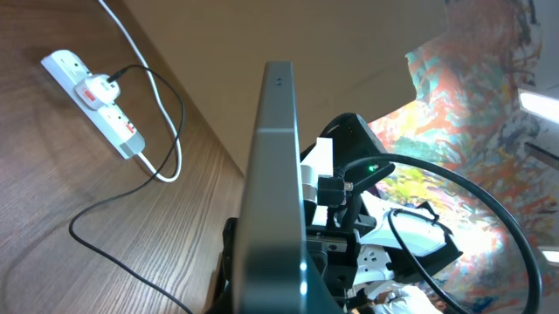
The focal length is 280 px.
Please tell me the depth of the point at column 541, row 58 as seen from the camera. (in meters)
=> 2.177 m
Which is closer to the camera if you compare the point at column 88, row 54 and the point at column 397, row 65?
=> The point at column 88, row 54
Which is closest to the camera between the point at column 235, row 215 and the point at column 32, row 226?
=> The point at column 32, row 226
How far does the point at column 32, row 226 sit from the point at column 88, row 54? (in meters)
=> 0.369 m
Tell me which of the point at column 48, row 215 and the point at column 479, row 135 is more distant from the lens.
=> The point at column 479, row 135
how far apart the point at column 235, row 215 and the point at column 479, row 135
(in meters)
=> 2.525 m
how far the point at column 48, row 215 from the point at column 541, row 58
(in meters)
=> 3.067 m
